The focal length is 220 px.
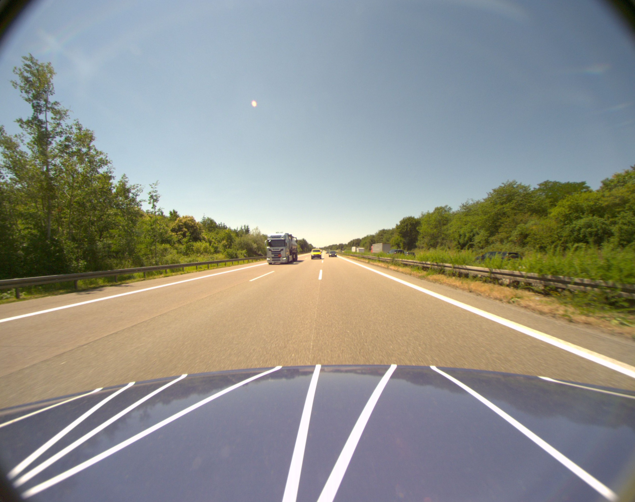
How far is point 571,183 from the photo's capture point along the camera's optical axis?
3888 centimetres

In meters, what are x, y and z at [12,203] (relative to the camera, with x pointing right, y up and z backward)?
(-15.72, 2.56, -11.46)

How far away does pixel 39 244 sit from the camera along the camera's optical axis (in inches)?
465

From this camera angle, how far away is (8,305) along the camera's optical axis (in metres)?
7.73

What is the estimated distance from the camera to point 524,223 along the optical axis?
32.8 metres

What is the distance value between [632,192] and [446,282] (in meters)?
27.6

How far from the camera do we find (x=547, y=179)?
41.9m

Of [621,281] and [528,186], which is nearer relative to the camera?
[621,281]

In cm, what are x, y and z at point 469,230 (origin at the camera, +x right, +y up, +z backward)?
(2982, 456, -4420)

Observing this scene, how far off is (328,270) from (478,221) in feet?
127

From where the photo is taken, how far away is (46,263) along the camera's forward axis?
459 inches

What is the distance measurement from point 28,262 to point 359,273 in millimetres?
17716

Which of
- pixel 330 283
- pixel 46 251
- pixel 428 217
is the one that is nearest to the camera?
pixel 330 283

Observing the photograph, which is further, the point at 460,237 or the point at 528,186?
the point at 460,237

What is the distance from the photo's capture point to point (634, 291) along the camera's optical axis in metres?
4.39

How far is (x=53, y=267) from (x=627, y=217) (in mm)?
44545

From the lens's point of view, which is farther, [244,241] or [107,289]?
[244,241]

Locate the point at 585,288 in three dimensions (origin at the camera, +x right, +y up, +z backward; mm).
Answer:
(6242, -809, -5211)

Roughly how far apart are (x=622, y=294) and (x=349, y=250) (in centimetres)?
5129

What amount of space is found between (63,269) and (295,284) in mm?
13558

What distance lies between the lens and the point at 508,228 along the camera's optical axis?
36591 millimetres

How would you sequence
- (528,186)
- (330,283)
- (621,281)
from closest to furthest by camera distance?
1. (621,281)
2. (330,283)
3. (528,186)

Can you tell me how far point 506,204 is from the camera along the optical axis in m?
40.0
